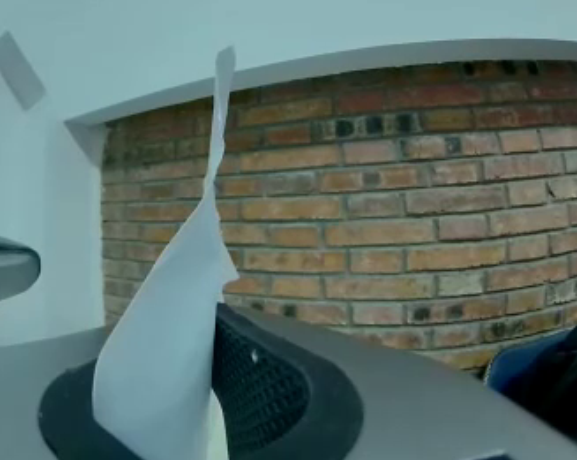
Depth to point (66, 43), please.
It's about 48.4 cm away.
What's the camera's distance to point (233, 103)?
It's about 61.4 cm away.
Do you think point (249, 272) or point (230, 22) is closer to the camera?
Point (230, 22), I think.
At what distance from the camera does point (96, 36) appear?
That's 48.7 cm.
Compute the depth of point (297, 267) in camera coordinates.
Roughly 62.4 cm.
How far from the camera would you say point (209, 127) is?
62.8 cm or so.
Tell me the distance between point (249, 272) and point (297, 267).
It comes to 11.3 cm.
